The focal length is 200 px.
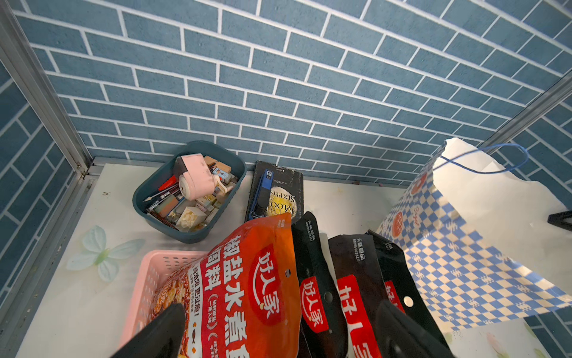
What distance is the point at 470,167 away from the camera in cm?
44.3

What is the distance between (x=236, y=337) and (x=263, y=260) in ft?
0.265

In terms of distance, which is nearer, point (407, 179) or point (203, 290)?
point (203, 290)

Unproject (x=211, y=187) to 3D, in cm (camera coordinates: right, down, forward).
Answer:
(-15.5, -0.6, 45.3)

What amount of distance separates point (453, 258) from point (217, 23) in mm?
533

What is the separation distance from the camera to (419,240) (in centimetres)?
33.8

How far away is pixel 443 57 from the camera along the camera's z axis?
0.448 metres

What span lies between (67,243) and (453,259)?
26.58 inches

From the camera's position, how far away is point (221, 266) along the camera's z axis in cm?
27.1

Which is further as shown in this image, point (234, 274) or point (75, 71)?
point (75, 71)

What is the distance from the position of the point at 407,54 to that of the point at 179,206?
576 millimetres

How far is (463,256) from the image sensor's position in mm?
301

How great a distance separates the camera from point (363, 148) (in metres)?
0.625

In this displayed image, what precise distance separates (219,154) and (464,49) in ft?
2.001

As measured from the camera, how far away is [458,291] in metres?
0.334

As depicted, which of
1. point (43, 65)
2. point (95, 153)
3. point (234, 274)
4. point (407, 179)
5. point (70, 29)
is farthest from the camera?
point (407, 179)

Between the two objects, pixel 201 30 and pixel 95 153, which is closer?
pixel 201 30

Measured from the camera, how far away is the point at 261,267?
24.4 cm

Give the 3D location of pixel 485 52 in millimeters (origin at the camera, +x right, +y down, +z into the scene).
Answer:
(464, -294, 453)

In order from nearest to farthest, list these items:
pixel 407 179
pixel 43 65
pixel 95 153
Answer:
pixel 43 65 → pixel 95 153 → pixel 407 179

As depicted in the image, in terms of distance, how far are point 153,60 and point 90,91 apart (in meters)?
0.149

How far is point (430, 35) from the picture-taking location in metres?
0.407

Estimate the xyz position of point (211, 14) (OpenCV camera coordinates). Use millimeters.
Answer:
(-117, -280, 339)
